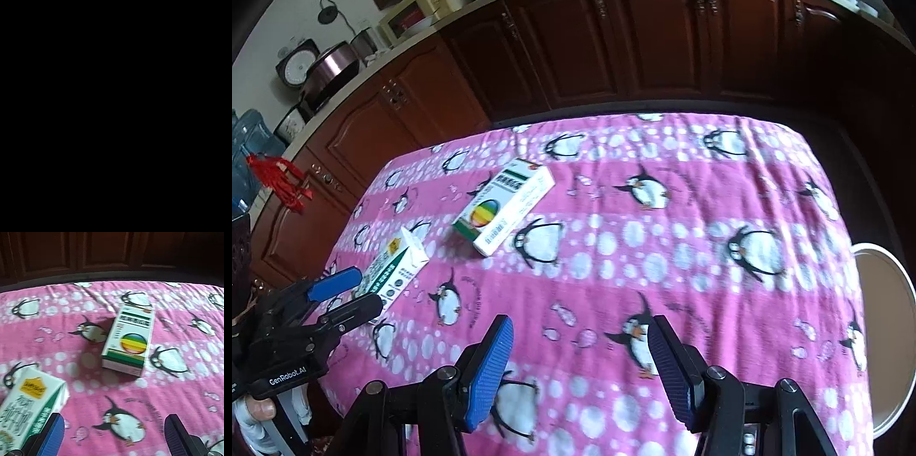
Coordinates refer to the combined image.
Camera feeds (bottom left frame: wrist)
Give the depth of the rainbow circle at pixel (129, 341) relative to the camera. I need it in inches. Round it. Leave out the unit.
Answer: 9
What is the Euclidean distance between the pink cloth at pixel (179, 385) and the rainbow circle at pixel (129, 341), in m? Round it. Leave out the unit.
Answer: 0.08
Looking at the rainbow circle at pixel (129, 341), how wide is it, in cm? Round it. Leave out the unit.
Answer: 3
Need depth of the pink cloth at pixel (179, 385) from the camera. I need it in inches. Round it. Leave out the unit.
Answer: 9
